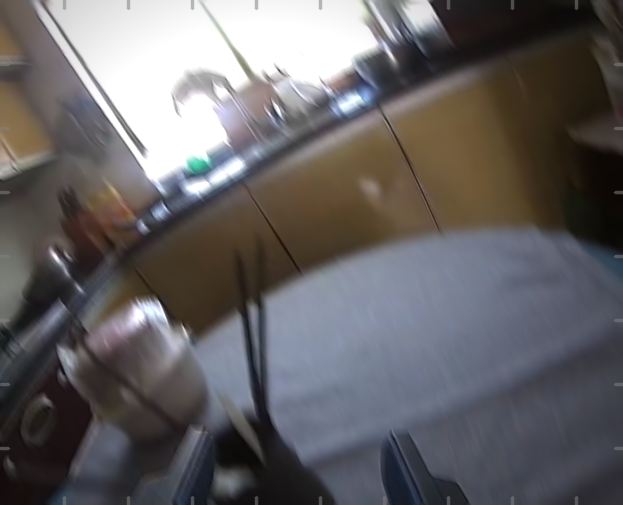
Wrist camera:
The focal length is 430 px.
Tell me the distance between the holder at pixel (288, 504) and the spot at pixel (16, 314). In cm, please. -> 150.4
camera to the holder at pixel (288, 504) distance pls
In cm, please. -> 26.2
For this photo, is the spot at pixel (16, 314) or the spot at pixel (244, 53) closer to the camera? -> spot at pixel (16, 314)
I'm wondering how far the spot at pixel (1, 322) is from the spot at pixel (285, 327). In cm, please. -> 122.4
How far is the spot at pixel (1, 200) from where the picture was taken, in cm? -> 143.4
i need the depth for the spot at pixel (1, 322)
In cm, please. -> 122.1
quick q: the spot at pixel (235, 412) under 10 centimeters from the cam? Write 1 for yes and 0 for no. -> 0
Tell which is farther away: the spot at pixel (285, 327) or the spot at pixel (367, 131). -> spot at pixel (367, 131)
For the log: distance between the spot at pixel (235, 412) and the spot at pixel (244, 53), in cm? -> 161.5
